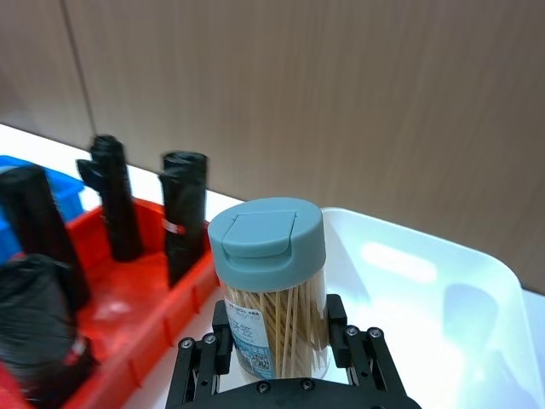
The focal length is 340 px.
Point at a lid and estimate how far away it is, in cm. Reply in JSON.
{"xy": [267, 243], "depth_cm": 11.2}
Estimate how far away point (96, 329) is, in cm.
35.6
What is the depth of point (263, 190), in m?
0.553
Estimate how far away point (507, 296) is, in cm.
29.6
